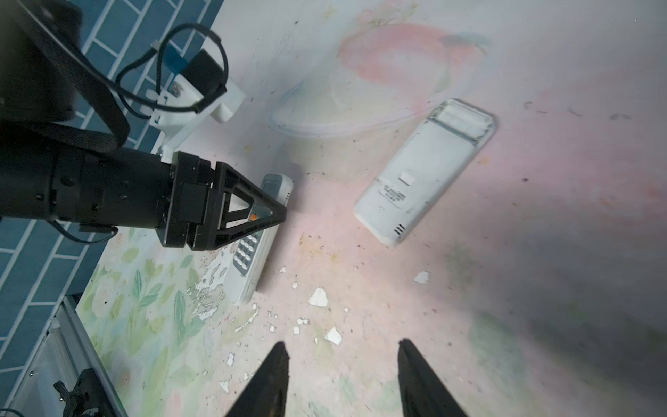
**Question:** The grey remote control seen at (x=248, y=253) is how far from the camera?
[A] 114 millimetres [B] 53 millimetres [C] 245 millimetres
**Answer:** [C] 245 millimetres

**Question:** The point at (x=145, y=190) to the grey remote control seen at (x=248, y=253), how far?
[A] 170 millimetres [B] 103 millimetres
**Answer:** [B] 103 millimetres

**Question:** Please compare the point at (x=261, y=156) and the point at (x=249, y=347) and say which is nearer to the camera.
[A] the point at (x=261, y=156) [B] the point at (x=249, y=347)
**Answer:** [B] the point at (x=249, y=347)

**Question:** Between the point at (x=249, y=347) and the point at (x=534, y=75), what's the distance?
[A] 252 millimetres [B] 527 millimetres [C] 365 millimetres [D] 761 millimetres
**Answer:** [C] 365 millimetres

**Question:** Which has more distance from the camera: the point at (x=314, y=145) or the point at (x=556, y=99)?
[A] the point at (x=556, y=99) [B] the point at (x=314, y=145)
**Answer:** [B] the point at (x=314, y=145)

**Question:** the depth at the point at (x=145, y=190)?
[A] 113 millimetres [B] 170 millimetres [C] 75 millimetres
**Answer:** [B] 170 millimetres

**Question:** Tell me the distance from the viewpoint to the point at (x=558, y=179).
[A] 175 millimetres [B] 309 millimetres
**Answer:** [A] 175 millimetres

**Question:** From where this photo was taken, how far away is the point at (x=534, y=75)?
[A] 114 millimetres [B] 201 millimetres
**Answer:** [B] 201 millimetres

